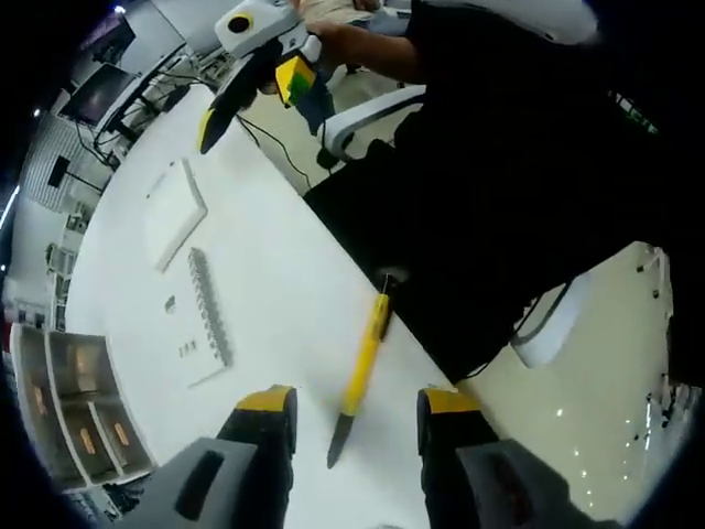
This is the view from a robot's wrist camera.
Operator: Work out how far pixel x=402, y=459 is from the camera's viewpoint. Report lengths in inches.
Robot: Estimated at 4.9 in.
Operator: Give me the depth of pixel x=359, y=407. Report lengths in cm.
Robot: 13.7 cm, roughly.
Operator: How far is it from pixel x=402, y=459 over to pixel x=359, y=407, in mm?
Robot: Looks like 52 mm.
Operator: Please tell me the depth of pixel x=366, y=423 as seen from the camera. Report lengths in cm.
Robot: Roughly 13.4 cm from the viewpoint.
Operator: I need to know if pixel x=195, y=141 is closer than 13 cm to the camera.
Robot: no
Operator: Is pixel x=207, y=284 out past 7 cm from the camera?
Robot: yes
